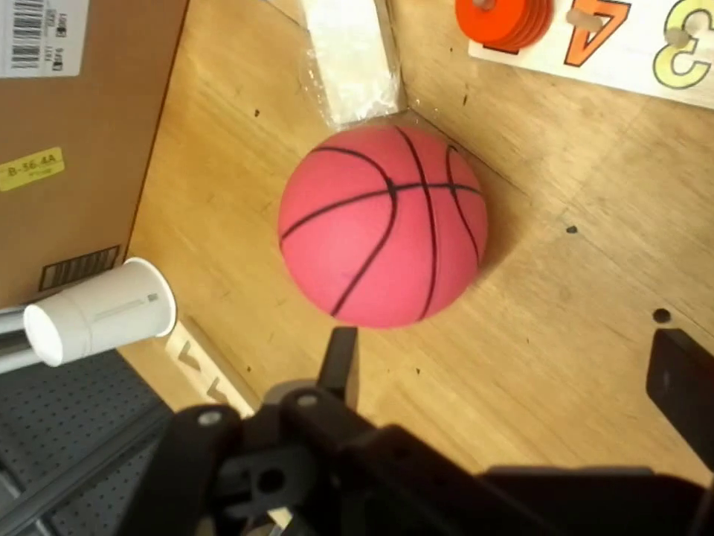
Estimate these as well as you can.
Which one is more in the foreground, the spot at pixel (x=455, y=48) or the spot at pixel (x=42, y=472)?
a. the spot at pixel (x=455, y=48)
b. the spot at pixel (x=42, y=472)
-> a
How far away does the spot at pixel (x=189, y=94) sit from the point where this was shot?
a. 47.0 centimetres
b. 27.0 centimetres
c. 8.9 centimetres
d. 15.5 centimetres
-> a
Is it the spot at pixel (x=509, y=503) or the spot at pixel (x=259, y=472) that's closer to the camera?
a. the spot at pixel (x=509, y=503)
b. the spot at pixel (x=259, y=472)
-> a
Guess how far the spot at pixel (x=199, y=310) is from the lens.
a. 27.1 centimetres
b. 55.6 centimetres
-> b
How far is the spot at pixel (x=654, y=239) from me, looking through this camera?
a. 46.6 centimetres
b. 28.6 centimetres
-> b
